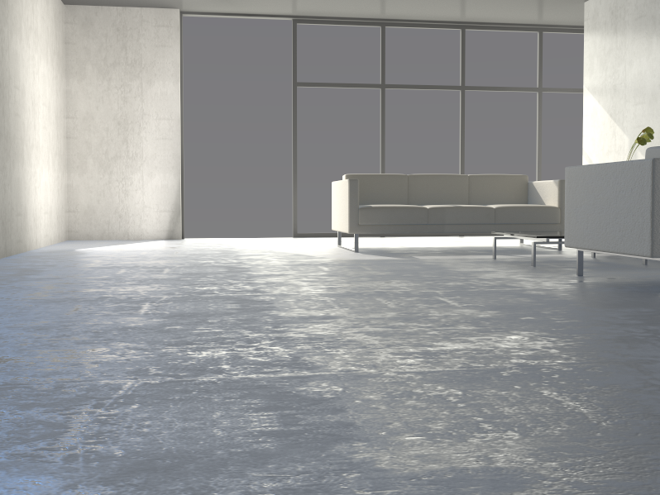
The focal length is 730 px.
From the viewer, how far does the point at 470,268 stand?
4439mm

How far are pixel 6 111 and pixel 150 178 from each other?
8.41ft

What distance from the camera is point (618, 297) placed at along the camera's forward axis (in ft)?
10.3

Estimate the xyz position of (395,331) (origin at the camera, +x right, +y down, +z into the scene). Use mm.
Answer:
(203, 261, 2285)

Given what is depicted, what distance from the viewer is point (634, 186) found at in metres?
3.37

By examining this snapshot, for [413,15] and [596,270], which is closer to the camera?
[596,270]

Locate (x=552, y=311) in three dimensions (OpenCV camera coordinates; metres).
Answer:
(0.81, 0.24, 2.70)

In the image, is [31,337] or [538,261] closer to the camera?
[31,337]

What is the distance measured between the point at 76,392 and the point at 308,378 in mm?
502

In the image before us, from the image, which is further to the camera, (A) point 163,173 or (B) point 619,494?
(A) point 163,173

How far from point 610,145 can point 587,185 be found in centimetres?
384

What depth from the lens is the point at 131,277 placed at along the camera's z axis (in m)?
3.94

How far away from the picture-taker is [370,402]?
148 cm

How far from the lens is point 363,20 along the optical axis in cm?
829

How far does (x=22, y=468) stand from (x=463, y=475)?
66 cm

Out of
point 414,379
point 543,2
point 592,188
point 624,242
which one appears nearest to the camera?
point 414,379

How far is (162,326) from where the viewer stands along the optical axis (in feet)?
7.82

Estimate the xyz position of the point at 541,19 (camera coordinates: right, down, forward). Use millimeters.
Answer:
(2424, -2619, 8407)

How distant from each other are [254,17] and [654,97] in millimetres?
4237

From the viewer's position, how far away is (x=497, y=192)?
669 cm

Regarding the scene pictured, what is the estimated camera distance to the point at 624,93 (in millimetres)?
7003

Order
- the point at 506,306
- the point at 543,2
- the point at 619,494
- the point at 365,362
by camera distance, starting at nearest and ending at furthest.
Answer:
the point at 619,494 → the point at 365,362 → the point at 506,306 → the point at 543,2

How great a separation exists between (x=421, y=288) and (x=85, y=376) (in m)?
1.99
